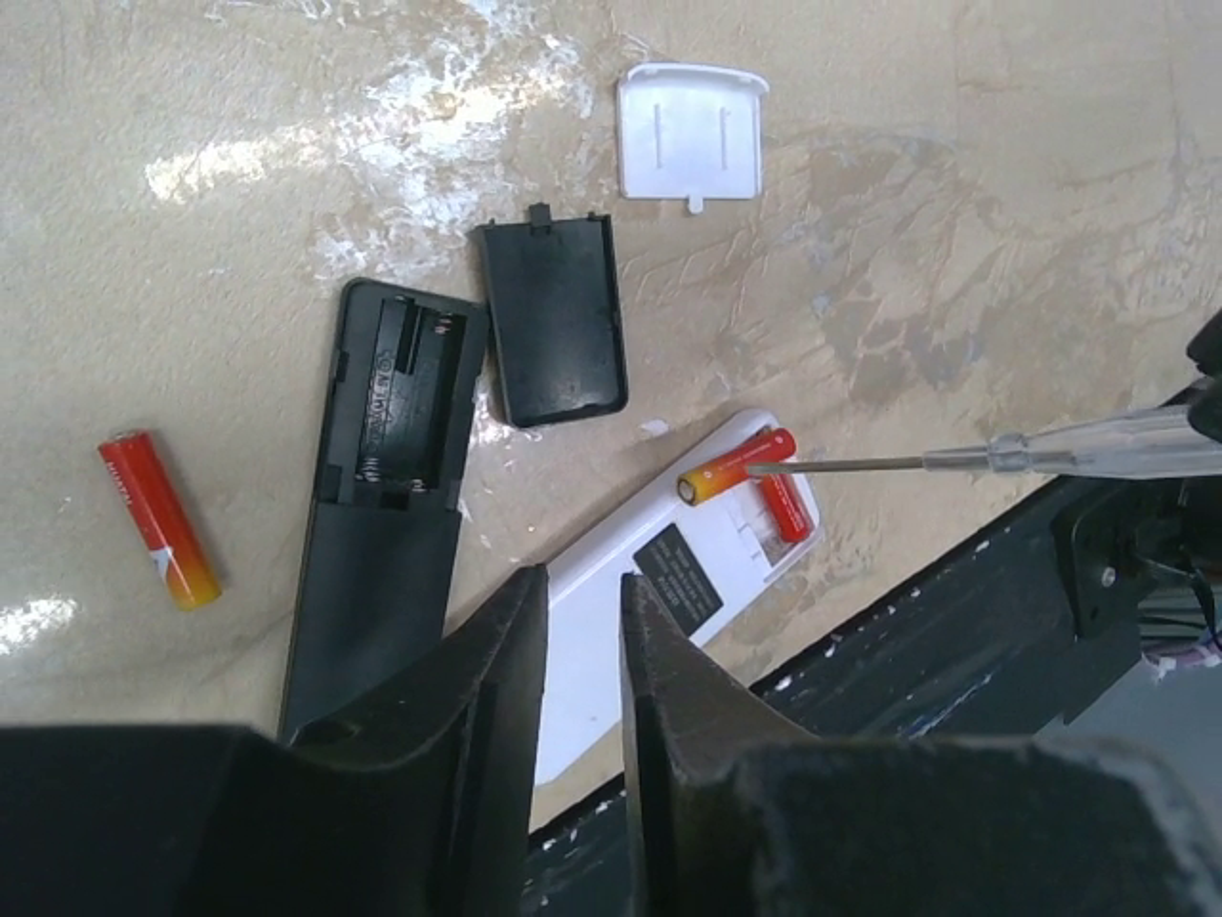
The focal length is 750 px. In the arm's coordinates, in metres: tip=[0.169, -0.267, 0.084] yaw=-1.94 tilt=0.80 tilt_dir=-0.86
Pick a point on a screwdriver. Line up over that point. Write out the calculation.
Screwdriver: at (1148, 444)
Spot straight below the gripper: (475, 512)
Error right in the image ≈ 0.091 m
Error up in the image ≈ 0.030 m
Image right, in the arm's axes = (cos(yaw), sin(yaw)) = (cos(-1.94), sin(-1.94)) = (-0.361, -0.933)
Image up, in the arm's axes = (-sin(yaw), cos(yaw)) = (0.933, -0.361)
Move = error right * image right + error up * image up = 0.091 * (-0.361, -0.933) + 0.030 * (0.933, -0.361) = (-0.005, -0.096) m
New position = tip + move = (0.169, -0.267) + (-0.005, -0.096) = (0.164, -0.363) m
Length of the move = sqrt((-0.005)^2 + (-0.096)^2) = 0.096 m
Already lined up (within 0.02 m)? 0.096 >= 0.02, so no
